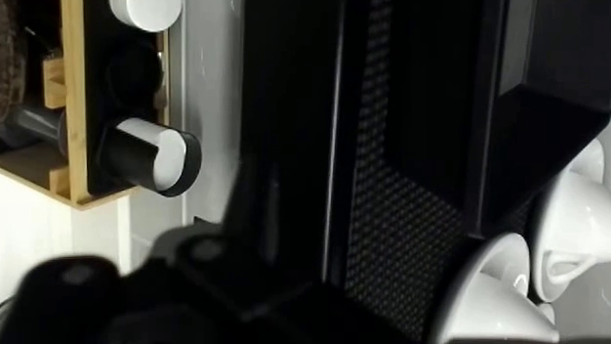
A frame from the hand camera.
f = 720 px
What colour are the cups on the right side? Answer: White
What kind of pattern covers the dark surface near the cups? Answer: A fine grid of small dots
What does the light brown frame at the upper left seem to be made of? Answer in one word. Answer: Wood
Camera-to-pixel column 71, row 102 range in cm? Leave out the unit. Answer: 73.3
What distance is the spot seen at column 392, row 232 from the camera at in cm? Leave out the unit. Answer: 32.7
